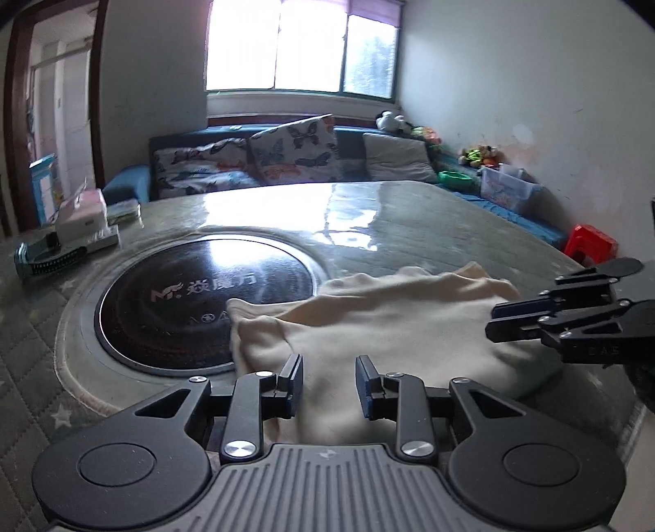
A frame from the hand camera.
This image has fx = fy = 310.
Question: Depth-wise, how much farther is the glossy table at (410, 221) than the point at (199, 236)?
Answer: Around 98 mm

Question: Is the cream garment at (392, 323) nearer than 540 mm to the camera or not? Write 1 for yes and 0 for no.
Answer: 1

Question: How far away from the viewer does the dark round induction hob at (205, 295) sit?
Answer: Around 279 mm

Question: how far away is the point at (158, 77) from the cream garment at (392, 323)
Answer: Around 2153 mm

